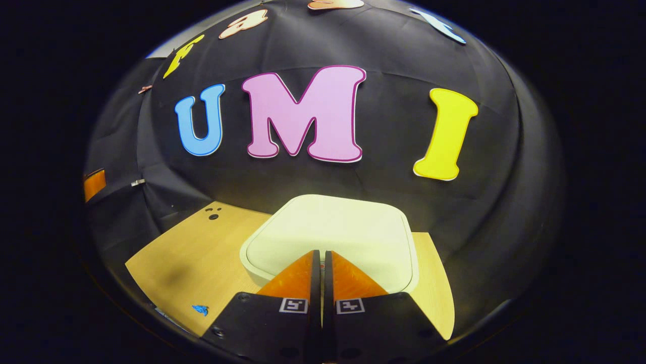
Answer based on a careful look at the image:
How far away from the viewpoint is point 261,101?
14.32 inches

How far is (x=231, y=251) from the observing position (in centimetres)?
45.8

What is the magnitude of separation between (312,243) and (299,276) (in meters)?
0.095

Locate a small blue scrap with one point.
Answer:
(200, 309)

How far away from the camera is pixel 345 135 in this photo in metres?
0.378

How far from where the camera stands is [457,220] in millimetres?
446

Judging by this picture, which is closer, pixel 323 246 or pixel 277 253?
pixel 277 253

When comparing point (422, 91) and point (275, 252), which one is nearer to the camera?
point (275, 252)

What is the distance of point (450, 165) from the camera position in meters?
0.345

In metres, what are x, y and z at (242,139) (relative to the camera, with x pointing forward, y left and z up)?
(0.446, 0.252, 0.173)

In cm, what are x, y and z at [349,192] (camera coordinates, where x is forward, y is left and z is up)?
(48.9, -8.0, -1.4)

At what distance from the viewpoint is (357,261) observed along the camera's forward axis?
6.52 inches

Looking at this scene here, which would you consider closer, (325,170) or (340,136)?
(340,136)

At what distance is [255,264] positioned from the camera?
0.144 metres

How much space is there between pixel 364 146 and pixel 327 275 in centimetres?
35.8

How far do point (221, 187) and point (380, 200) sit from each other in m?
0.646

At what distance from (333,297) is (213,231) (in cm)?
67.6

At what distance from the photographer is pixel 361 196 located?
492mm
